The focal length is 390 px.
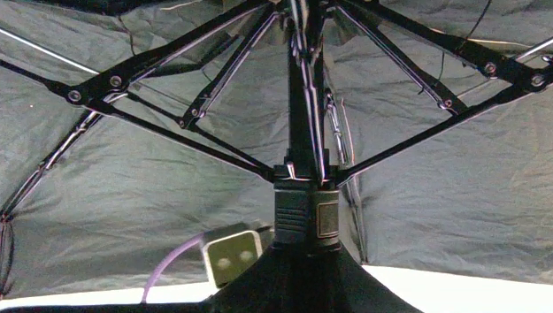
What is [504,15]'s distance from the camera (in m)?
0.278

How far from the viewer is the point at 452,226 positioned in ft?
1.301

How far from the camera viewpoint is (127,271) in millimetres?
413

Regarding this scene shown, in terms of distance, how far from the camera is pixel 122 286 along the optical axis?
414 mm

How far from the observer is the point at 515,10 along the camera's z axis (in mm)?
275

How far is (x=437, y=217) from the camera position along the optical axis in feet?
1.297

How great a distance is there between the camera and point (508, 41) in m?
0.289

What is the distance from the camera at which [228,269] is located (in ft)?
0.996
